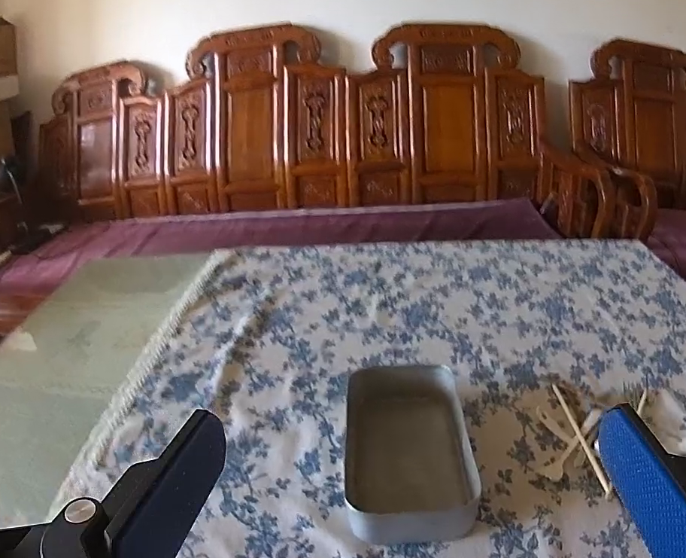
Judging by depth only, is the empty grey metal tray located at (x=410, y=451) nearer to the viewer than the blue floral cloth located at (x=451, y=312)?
yes
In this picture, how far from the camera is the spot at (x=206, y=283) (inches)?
Depth: 35.2 inches.
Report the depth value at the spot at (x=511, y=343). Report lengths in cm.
64.4 centimeters.
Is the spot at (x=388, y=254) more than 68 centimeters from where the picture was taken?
yes
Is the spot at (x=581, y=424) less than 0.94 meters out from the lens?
yes
